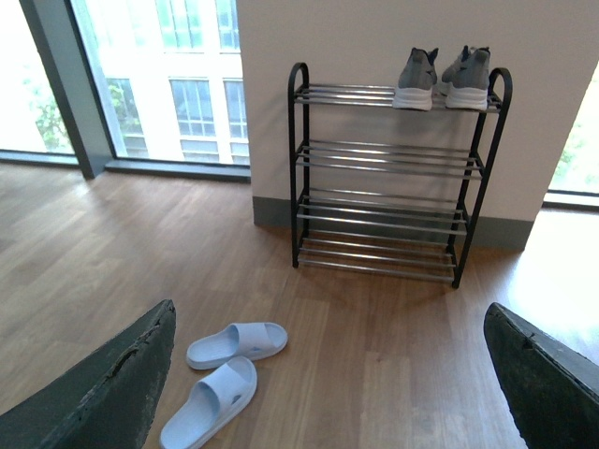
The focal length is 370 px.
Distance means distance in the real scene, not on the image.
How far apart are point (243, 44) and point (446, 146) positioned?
0.640 m

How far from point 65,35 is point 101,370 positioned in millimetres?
1914

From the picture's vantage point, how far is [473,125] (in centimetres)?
103.5

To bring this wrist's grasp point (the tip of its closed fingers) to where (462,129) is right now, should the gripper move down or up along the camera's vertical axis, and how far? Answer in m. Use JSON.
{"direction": "up", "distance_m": 0.304}

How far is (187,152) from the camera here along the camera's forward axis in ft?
6.025

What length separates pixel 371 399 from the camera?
76.6cm

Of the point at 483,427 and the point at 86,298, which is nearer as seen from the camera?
the point at 483,427

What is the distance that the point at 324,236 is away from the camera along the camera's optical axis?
1.285 meters

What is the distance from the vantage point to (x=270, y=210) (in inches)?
50.89

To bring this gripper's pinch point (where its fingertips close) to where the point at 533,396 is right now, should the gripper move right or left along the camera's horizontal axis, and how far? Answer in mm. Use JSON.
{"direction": "right", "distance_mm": 44}

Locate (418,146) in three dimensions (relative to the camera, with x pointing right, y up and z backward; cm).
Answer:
(35.1, 24.4, -109.9)

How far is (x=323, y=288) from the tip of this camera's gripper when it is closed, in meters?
0.962

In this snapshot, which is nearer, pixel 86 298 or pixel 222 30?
pixel 86 298

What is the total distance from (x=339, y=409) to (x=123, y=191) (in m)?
1.305

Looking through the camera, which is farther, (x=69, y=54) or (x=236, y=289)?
(x=69, y=54)

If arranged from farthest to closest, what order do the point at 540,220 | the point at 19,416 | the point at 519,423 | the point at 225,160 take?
the point at 225,160
the point at 540,220
the point at 519,423
the point at 19,416

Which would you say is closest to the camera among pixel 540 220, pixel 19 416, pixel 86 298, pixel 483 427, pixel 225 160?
pixel 19 416

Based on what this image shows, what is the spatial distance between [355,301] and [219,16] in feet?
4.134

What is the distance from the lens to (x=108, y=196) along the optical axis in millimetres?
1548

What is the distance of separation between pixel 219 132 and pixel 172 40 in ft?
1.401

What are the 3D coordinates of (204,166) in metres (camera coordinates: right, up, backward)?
(-0.456, 0.301, -1.782)

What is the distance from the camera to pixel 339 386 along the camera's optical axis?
0.795 m

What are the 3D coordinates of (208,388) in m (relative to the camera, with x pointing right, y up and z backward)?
(-0.176, -0.308, -0.714)

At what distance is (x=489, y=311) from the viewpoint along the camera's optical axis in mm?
100

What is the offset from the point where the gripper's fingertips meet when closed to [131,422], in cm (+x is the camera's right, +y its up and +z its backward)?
(-4.3, -1.8, 2.3)

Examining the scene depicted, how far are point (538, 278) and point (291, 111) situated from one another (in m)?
0.859

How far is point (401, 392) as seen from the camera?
77.9 cm
